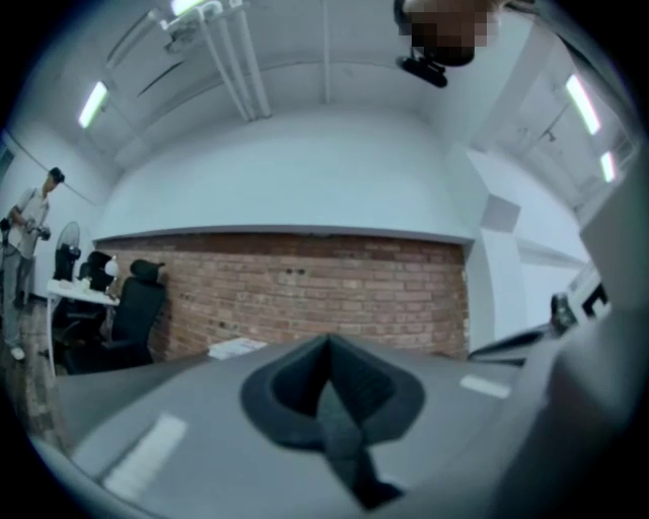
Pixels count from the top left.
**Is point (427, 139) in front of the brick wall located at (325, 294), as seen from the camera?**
No

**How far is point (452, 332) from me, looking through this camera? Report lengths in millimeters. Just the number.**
689

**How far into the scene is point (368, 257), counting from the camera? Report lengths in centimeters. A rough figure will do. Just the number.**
84

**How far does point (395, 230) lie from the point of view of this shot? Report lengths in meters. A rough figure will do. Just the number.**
0.75

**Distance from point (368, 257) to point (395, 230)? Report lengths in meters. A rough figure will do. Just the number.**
0.21

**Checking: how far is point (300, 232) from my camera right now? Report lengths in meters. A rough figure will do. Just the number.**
0.85

